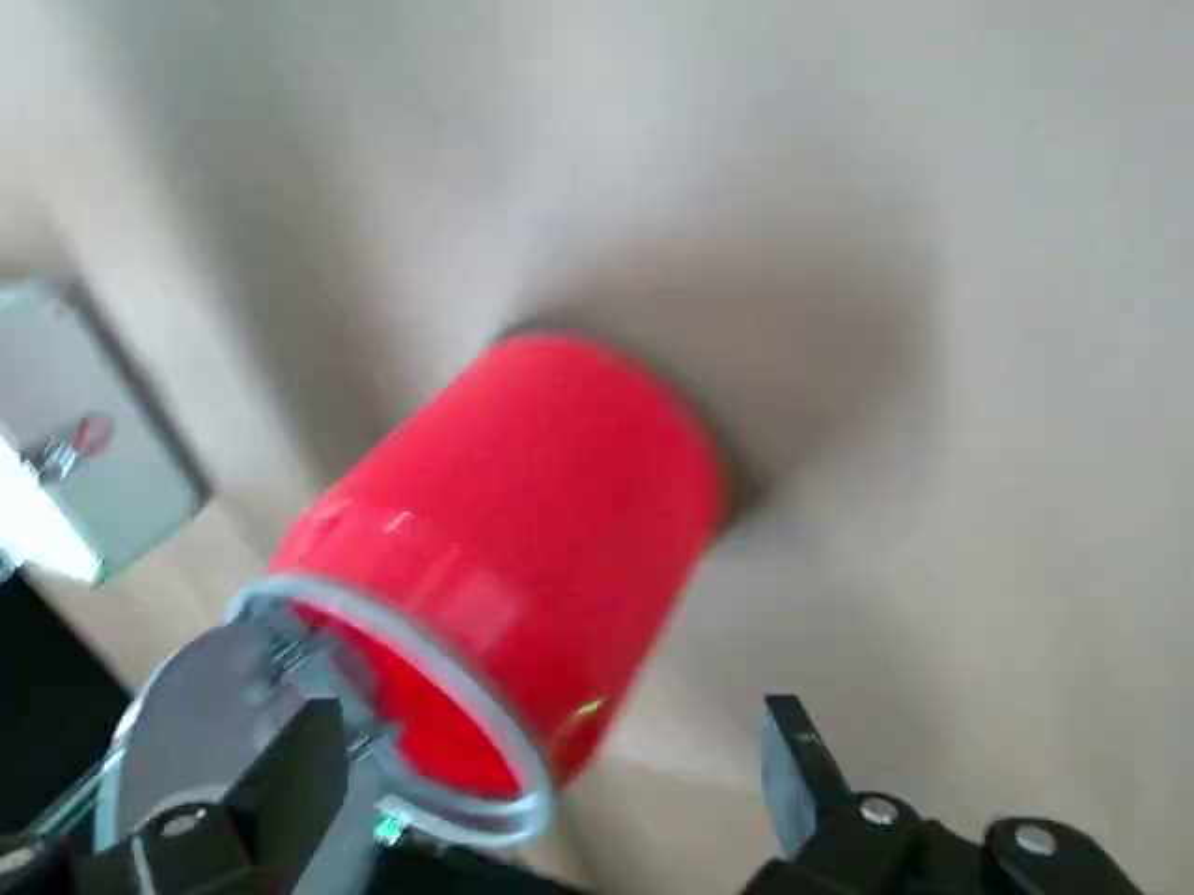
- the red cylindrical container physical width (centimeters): 20.3
